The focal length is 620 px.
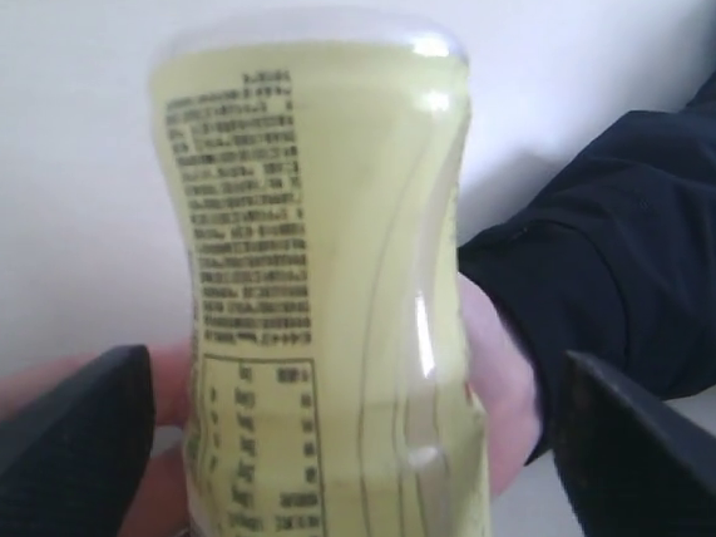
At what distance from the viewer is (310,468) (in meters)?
0.089

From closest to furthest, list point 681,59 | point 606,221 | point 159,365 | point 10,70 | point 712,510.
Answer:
point 712,510, point 159,365, point 10,70, point 606,221, point 681,59

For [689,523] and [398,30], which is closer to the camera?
[689,523]

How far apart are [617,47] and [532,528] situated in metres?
0.312

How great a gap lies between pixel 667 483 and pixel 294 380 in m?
0.052

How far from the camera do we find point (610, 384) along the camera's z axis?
0.103 m

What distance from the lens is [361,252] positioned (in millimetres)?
86

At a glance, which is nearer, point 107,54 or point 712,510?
point 712,510

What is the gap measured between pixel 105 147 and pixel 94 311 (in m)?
0.056

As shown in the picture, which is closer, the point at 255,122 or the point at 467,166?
the point at 255,122

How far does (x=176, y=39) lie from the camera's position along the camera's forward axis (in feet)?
0.753

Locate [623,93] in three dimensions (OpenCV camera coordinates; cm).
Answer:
(18.0, -11.9, 41.6)

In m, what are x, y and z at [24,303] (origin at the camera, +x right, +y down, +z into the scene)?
(-0.102, 0.010, 0.191)

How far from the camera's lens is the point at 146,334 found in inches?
8.30

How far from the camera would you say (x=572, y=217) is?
0.761 ft

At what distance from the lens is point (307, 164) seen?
3.24 inches

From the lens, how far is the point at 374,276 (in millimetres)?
87

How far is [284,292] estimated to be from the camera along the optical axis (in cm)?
8.6

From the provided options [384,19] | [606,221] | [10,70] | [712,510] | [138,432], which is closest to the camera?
[712,510]

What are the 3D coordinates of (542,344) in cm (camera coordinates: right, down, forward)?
(5.8, 2.4, 19.6)

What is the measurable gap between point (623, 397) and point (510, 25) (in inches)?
11.91

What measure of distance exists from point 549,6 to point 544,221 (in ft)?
0.697

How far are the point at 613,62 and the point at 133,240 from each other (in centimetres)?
34.6
